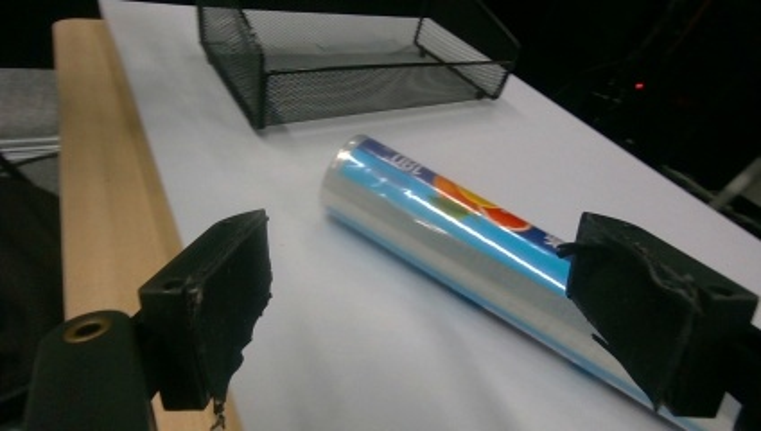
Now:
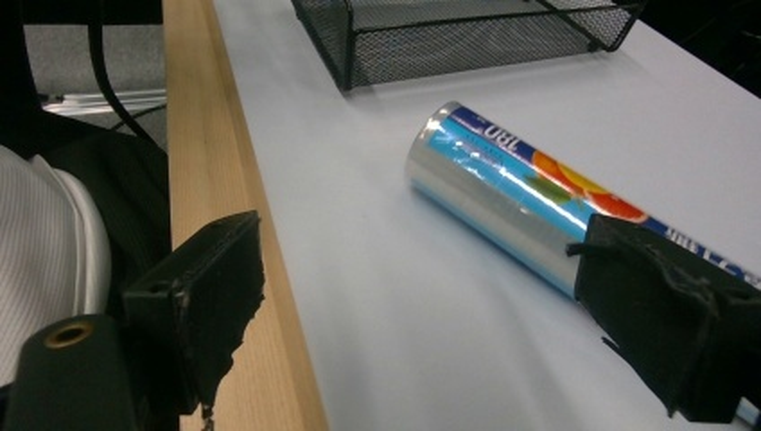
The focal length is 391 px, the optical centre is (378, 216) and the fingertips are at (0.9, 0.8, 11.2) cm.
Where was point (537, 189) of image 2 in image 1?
[439, 207]
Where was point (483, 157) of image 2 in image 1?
[391, 181]
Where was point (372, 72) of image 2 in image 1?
[284, 112]
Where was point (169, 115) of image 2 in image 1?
[62, 155]
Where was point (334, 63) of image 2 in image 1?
[247, 103]
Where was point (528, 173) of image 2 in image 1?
[431, 194]
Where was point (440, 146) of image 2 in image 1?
[352, 173]
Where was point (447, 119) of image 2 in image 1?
[356, 149]
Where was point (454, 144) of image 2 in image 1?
[365, 171]
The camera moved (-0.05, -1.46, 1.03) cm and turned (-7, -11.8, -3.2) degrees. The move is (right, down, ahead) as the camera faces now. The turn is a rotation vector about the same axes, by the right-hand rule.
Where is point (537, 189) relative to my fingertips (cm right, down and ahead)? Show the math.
Same point in image 1: (439, 207)
Lens distortion: small
With the camera's turn undone = (439, 207) rotated by (7, 11.8, 3.2) degrees = (528, 163)
Parallax in y = 163 - 189 = -26 px
Pixels from centre = 163 - 216 = -53 px
Depth = (focal length * move down - pixels from centre * move ahead) / parallax = (391 * (-1.46) - (-53) * 1.03) / (-26) = (-570.86 - (-54.59)) / (-26) = -516.27 / (-26) = 19.9 cm
Right of the camera = (x - centre x) * depth / focal length = (537 - 378) * 19.9 / 391 = 8.1 cm
Down from the camera = (y - centre y) * depth / focal length = (189 - 216) * 19.9 / 391 = -1.4 cm
From the fingertips = (right, down, depth) - fingertips = (8.1, -1.4, 19.9) - (0.9, 0.8, 11.2) = (7.2, -2.2, 8.7) cm
Between the fingers? no
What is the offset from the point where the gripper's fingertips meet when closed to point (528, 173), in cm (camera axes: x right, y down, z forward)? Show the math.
Same point in image 1: (431, 194)
Lens distortion: small
With the camera's turn undone = (431, 194) rotated by (7, 11.8, 3.2) degrees = (521, 148)
Parallax in y = 148 - 173 = -25 px
Pixels from centre = 148 - 216 = -68 px
Depth = (focal length * move down - pixels from centre * move ahead) / parallax = (391 * (-1.46) - (-68) * 1.03) / (-25) = (-570.86 - (-70.04)) / (-25) = -500.82 / (-25) = 20.0 cm
Right of the camera = (x - centre x) * depth / focal length = (528 - 378) * 20.0 / 391 = 7.7 cm
Down from the camera = (y - centre y) * depth / focal length = (173 - 216) * 20.0 / 391 = -2.2 cm
From the fingertips = (right, down, depth) - fingertips = (7.7, -2.2, 20.0) - (0.9, 0.8, 11.2) = (6.8, -3.0, 8.8) cm
Between the fingers? no
